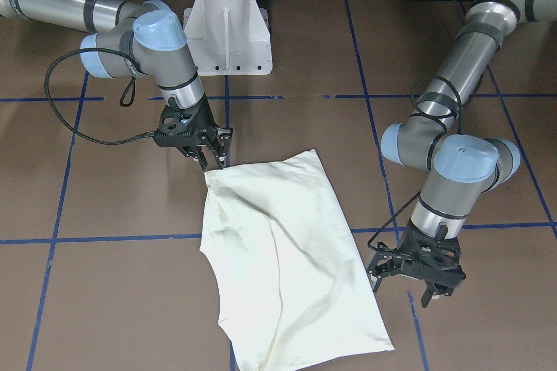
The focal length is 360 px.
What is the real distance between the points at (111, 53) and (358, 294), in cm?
67.7
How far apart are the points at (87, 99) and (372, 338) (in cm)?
91.9
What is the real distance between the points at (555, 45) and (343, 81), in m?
0.732
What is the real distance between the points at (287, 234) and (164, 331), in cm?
33.6
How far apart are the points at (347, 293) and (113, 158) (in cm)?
64.8
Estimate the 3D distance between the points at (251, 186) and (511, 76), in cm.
87.4
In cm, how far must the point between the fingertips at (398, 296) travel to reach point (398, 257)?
10.3
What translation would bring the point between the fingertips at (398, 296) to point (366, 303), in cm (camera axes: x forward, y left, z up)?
8.8, 3.2, -4.2
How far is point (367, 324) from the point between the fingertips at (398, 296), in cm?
10.6
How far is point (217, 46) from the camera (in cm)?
103.2
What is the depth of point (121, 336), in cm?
73.2
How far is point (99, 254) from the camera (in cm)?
80.3
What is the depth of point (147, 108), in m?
0.967
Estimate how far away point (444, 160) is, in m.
0.519
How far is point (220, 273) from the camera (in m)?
0.788
